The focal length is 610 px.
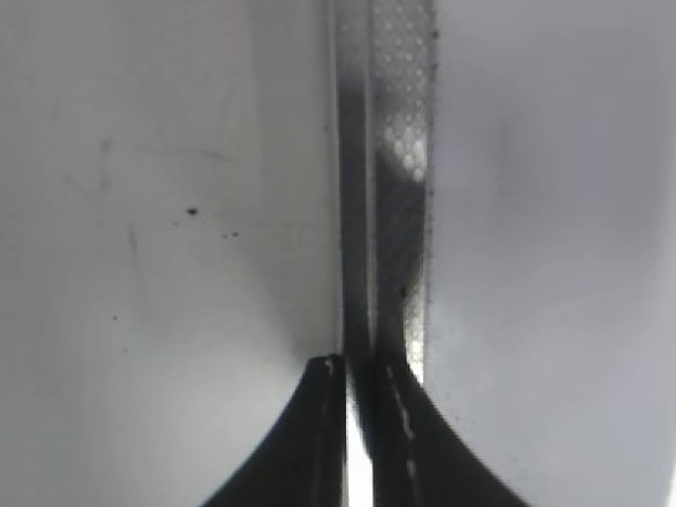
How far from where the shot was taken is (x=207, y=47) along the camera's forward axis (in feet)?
0.322

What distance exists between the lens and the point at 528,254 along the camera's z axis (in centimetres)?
11.2

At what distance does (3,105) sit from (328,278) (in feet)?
0.200

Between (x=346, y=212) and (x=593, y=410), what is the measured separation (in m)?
0.065

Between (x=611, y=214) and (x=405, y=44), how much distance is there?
0.049 metres

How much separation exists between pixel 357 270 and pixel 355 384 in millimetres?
23

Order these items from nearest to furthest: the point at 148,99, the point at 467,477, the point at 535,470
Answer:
1. the point at 467,477
2. the point at 148,99
3. the point at 535,470

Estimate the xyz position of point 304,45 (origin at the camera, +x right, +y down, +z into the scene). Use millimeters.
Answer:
(-5, -34, 99)

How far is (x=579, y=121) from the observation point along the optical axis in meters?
0.105

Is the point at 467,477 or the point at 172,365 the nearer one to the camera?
the point at 467,477

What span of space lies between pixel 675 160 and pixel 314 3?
0.068 m

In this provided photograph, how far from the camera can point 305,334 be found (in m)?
0.116

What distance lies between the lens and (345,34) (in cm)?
9.9

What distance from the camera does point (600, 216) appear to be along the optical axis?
0.111 meters

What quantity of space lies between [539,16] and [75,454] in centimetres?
11.7

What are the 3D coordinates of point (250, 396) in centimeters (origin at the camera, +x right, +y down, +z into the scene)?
(-1.7, 2.8, 12.0)

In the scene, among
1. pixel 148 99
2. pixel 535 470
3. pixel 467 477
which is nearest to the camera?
pixel 467 477

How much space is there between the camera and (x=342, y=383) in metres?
0.105

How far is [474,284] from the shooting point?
0.373 feet

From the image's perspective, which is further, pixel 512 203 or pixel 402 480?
pixel 512 203

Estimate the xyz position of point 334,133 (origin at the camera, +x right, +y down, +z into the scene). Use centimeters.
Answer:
(-0.1, -2.0, 10.4)

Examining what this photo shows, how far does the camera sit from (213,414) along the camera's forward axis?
0.121 m

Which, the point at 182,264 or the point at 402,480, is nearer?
the point at 402,480
